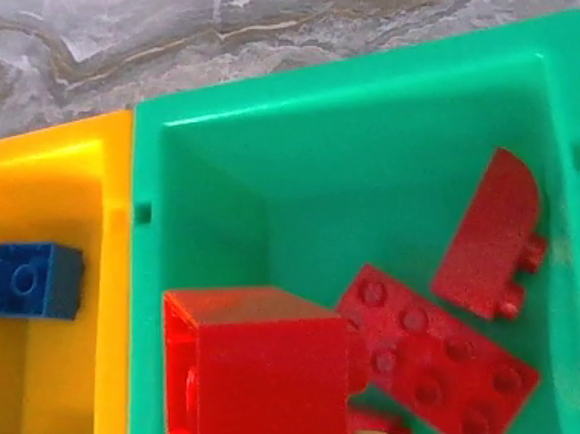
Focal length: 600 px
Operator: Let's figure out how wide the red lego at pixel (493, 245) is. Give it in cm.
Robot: 2.5 centimetres.
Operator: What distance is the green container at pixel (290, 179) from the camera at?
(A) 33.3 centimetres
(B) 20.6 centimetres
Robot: B
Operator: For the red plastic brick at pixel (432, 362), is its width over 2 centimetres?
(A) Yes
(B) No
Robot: A
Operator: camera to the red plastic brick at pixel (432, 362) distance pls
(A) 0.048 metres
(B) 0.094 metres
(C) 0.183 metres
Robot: C
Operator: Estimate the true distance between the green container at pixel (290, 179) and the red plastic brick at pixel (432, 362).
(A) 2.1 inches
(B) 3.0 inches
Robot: B
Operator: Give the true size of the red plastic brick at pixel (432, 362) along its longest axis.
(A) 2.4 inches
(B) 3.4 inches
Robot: A
